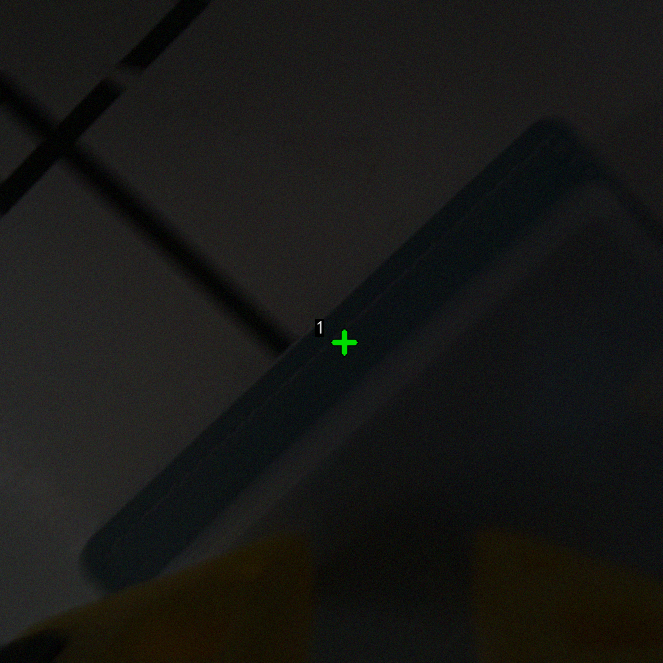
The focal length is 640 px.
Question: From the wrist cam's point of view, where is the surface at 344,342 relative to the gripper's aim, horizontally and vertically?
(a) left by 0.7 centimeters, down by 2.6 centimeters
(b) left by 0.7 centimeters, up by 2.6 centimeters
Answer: (b)

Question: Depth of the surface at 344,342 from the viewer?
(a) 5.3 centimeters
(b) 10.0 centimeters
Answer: (b)

